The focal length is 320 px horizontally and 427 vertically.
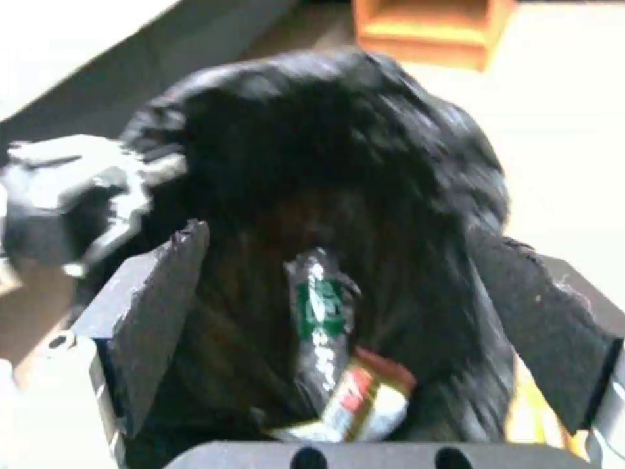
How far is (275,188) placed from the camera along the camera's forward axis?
31.1 cm

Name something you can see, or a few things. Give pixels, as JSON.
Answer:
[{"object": "red-and-gold wrapper", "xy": [366, 398]}, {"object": "green label", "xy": [320, 314]}]

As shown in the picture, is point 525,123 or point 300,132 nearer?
point 300,132

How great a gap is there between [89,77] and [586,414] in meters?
0.700

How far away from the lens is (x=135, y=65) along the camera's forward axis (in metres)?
0.622

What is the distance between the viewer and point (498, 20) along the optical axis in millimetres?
924

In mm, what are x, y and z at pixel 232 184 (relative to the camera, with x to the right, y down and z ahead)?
(-73, -34, 296)

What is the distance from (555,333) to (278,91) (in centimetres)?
20.1

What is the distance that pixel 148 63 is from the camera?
2.117 ft

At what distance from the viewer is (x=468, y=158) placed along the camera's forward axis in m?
0.192

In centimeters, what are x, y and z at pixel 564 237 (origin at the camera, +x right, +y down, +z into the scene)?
(42.6, 0.4, 53.3)

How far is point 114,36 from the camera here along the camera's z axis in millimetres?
510

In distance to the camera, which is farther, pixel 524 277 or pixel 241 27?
pixel 241 27

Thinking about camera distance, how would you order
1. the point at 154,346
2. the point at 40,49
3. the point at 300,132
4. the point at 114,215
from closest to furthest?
the point at 154,346 < the point at 114,215 < the point at 300,132 < the point at 40,49

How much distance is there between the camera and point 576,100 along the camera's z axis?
71.8 cm

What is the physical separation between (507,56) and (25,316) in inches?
48.04

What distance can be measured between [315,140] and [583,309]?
21.4 cm

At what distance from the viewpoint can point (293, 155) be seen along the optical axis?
11.13 inches
